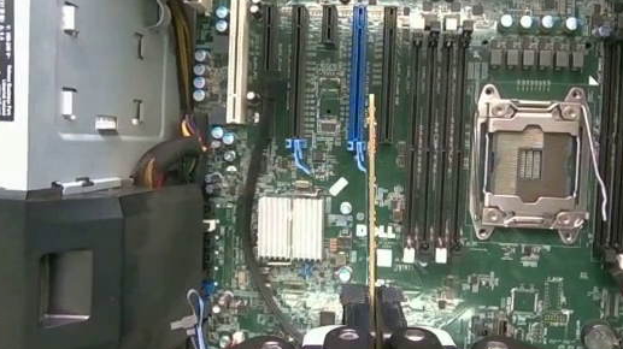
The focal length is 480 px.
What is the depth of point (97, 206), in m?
0.209
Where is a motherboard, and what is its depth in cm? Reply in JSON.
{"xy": [516, 61], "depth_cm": 30.8}
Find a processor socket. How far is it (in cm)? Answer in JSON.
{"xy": [530, 164], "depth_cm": 31.2}
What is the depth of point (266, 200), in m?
0.323
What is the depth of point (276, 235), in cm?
32.3
